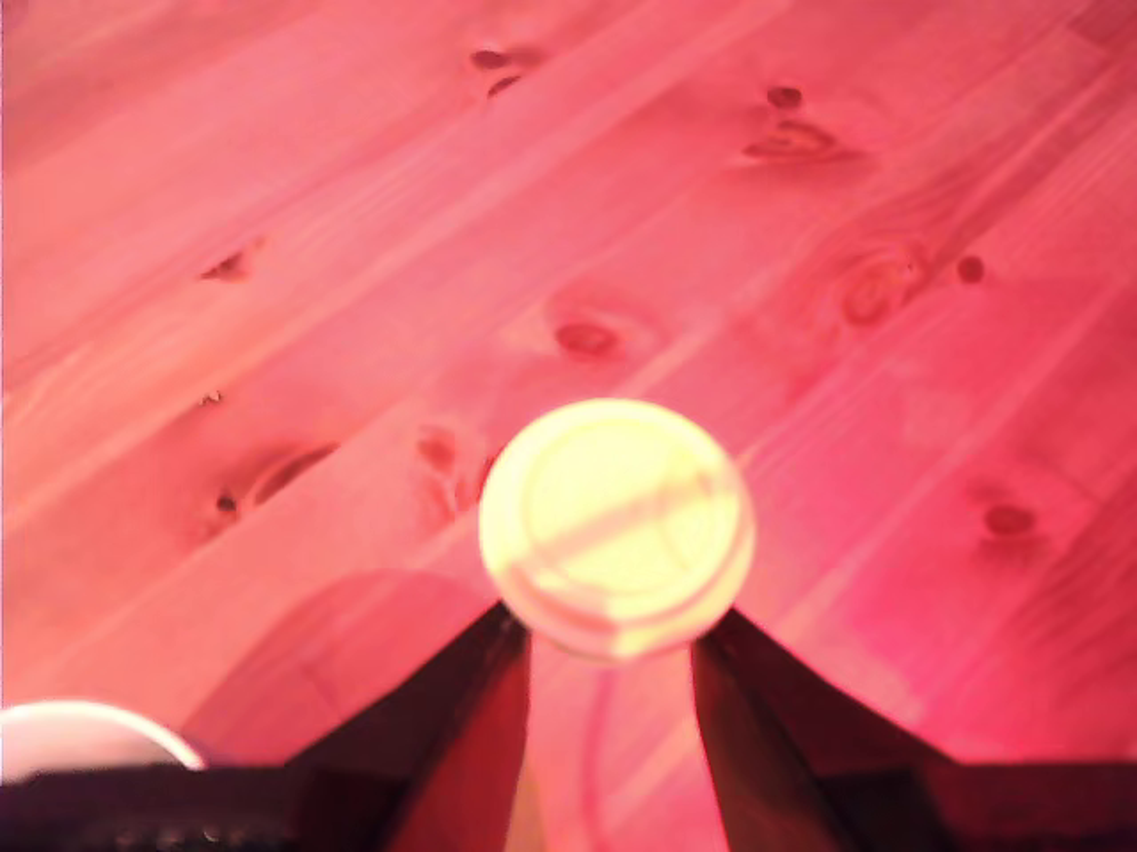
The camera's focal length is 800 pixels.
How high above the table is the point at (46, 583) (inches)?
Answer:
approximately 0.0 inches
